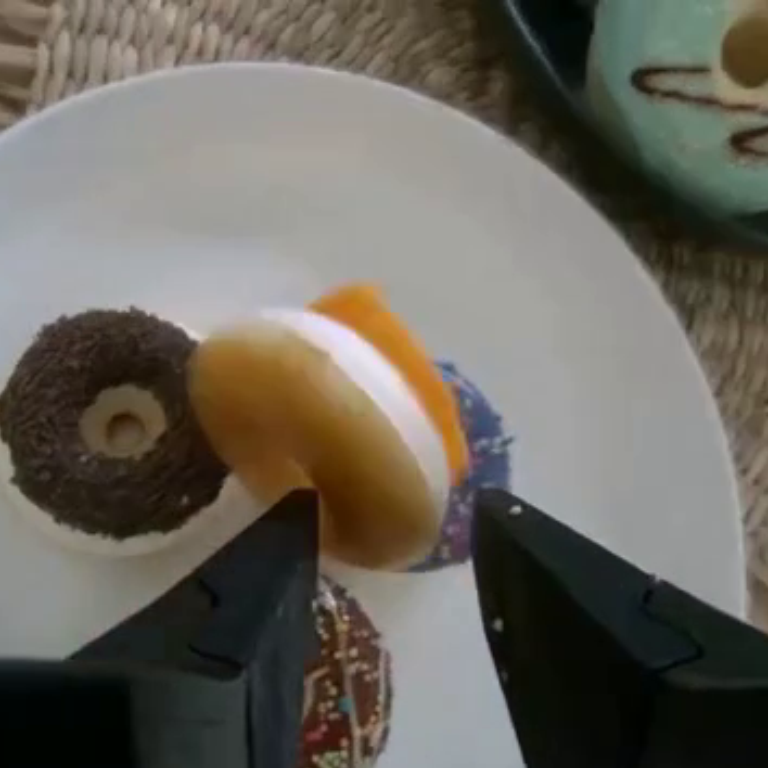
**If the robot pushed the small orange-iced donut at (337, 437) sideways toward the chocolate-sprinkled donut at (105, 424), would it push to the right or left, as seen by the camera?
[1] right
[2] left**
2

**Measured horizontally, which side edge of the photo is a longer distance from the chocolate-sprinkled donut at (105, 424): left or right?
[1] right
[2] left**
1

